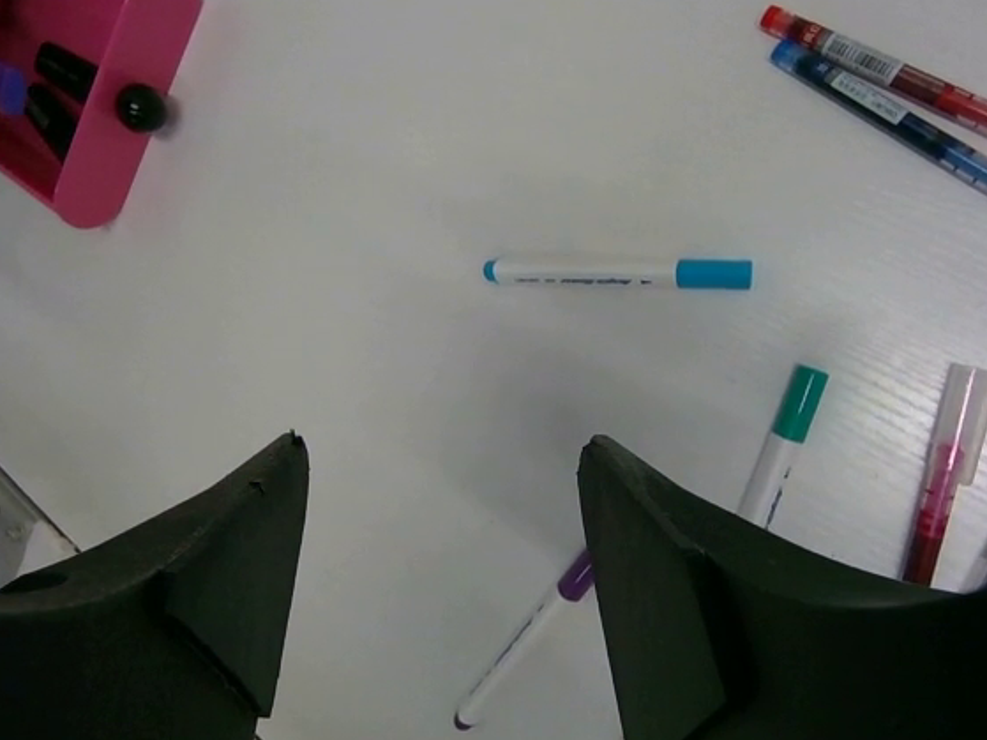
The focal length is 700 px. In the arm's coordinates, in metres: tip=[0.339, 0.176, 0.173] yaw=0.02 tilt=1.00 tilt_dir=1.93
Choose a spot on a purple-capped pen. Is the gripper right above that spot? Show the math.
Purple-capped pen: at (574, 583)
Where the gripper would land: (637, 418)
Error right in the picture ≈ -0.030 m
Error up in the picture ≈ -0.075 m
Picture right, in the arm's axes = (cos(yaw), sin(yaw)) = (cos(0.02), sin(0.02)) = (1.000, 0.020)
Picture up, in the arm's axes = (-sin(yaw), cos(yaw)) = (-0.020, 1.000)
Move = error right · picture right + error up · picture up = -0.030 · (1.000, 0.020) + (-0.075) · (-0.020, 1.000) = (-0.028, -0.076) m
Goal = tip + move = (0.339, 0.176) + (-0.028, -0.076) = (0.311, 0.100) m
Distance to move = √((-0.028)² + (-0.076)²) = 0.081 m
Lined up (within 0.02 m)? 0.081 ≥ 0.02, so no
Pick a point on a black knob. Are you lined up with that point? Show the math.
Black knob: at (143, 110)
Where the gripper would land: (637, 418)
Error right in the picture ≈ -0.287 m
Error up in the picture ≈ 0.187 m
Picture right, in the arm's axes = (cos(yaw), sin(yaw)) = (cos(0.02), sin(0.02)) = (1.000, 0.020)
Picture up, in the arm's axes = (-sin(yaw), cos(yaw)) = (-0.020, 1.000)
Move = error right · picture right + error up · picture up = -0.287 · (1.000, 0.020) + 0.187 · (-0.020, 1.000) = (-0.291, 0.181) m
Goal = tip + move = (0.339, 0.176) + (-0.291, 0.181) = (0.048, 0.357) m
Distance to move = √((-0.291)² + 0.181²) = 0.343 m
Lined up (within 0.02 m)? 0.343 ≥ 0.02, so no
